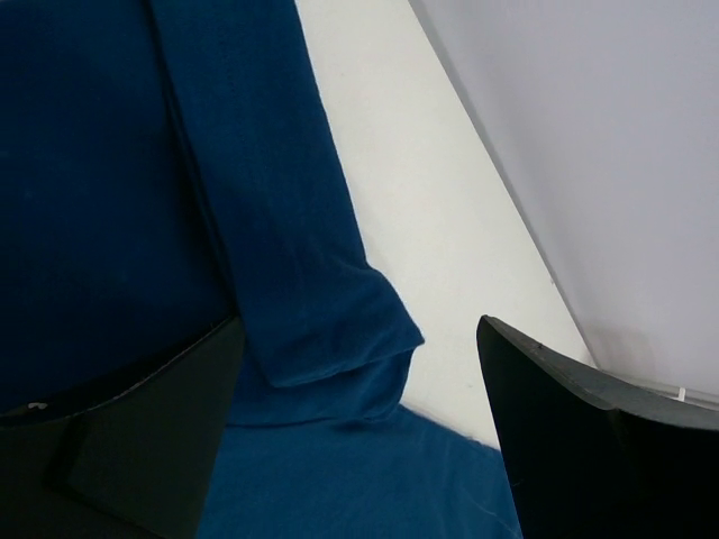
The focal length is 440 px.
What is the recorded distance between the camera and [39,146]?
0.102 m

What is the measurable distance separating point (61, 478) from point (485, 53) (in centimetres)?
27.6

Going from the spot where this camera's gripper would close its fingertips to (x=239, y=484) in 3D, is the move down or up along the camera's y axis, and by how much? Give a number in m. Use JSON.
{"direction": "down", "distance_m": 0.058}

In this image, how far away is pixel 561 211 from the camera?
37.5 centimetres

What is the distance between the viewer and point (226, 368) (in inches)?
5.32

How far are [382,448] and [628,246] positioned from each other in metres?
0.302

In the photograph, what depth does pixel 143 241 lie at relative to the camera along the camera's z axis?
122mm

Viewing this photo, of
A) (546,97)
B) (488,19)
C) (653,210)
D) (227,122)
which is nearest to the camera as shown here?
(227,122)

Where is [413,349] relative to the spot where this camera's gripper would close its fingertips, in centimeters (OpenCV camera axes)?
(2.8, 2.0, 7.4)

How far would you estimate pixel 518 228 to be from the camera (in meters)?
0.338

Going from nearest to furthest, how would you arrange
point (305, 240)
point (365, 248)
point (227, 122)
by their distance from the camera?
point (227, 122), point (305, 240), point (365, 248)

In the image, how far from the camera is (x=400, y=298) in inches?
8.11

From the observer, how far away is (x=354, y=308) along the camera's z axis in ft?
0.589

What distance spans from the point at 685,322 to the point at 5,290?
1.931ft

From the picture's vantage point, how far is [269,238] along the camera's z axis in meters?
0.149

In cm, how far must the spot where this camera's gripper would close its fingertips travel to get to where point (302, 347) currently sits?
2.7

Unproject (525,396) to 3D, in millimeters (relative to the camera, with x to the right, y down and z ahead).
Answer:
(40, 30, 108)

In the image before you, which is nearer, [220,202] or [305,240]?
[220,202]

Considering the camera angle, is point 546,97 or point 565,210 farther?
point 565,210

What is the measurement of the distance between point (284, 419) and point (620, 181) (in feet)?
0.951

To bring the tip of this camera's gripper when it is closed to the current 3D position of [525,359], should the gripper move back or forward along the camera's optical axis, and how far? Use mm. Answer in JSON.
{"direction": "back", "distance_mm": 41}

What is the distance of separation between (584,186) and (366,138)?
0.220 m

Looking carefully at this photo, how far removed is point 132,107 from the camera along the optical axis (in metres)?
0.116

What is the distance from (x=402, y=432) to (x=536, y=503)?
139 millimetres

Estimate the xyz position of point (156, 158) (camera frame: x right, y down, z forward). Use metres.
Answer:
(-0.057, -0.033, 0.122)

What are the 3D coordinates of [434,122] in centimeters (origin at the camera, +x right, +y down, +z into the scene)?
(3.8, -8.2, 23.4)

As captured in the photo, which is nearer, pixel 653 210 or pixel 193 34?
pixel 193 34
